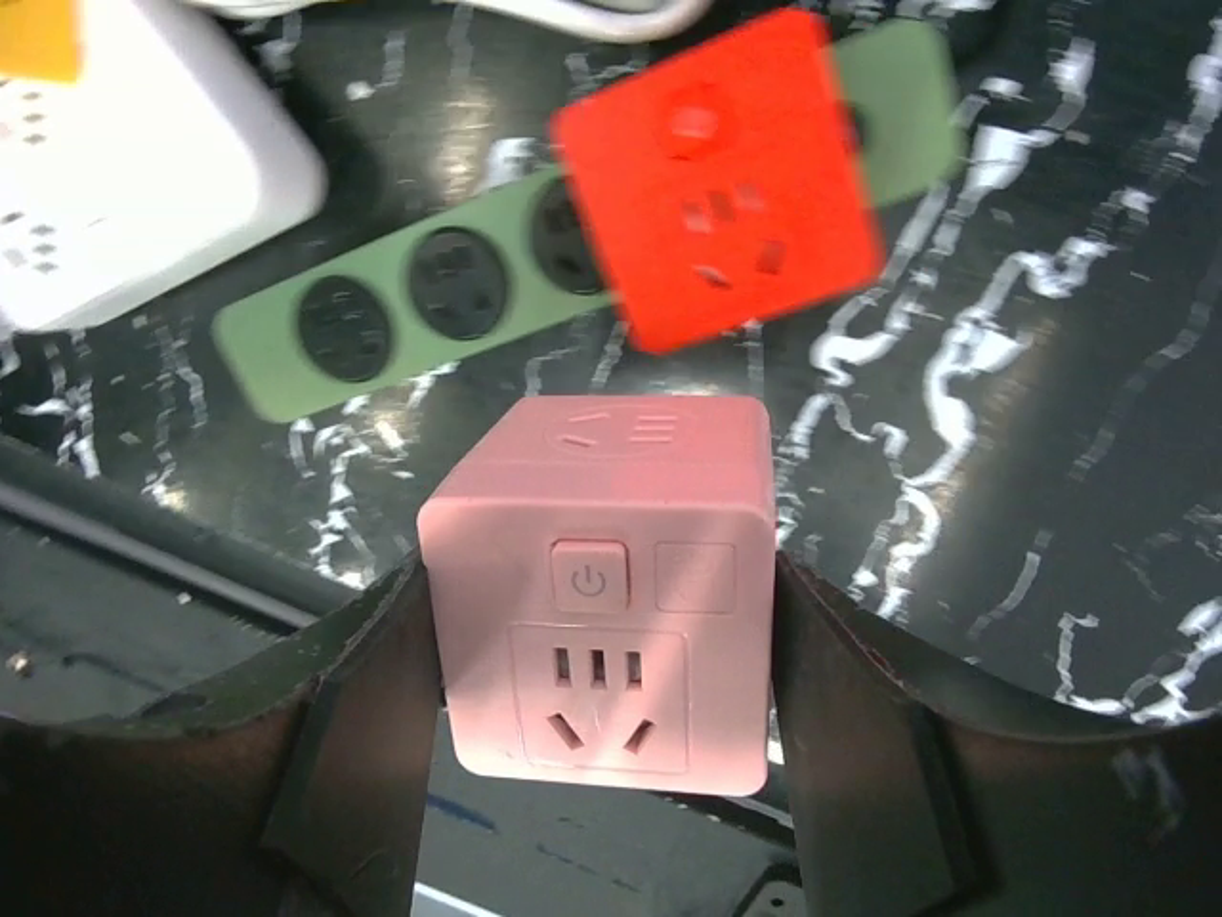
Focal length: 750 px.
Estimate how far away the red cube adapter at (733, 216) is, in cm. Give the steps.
Actual span ≈ 5.9 cm
Endpoints: (680, 56), (767, 317)
Span in the image = √((767 - 680)² + (317 - 56)²) = 275 px
Distance = focal length · actual span / span in the image = 750 · 5.9 / 275 = 16.1 cm
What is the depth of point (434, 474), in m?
0.31
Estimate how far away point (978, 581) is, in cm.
29.0
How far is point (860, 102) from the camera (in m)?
0.21
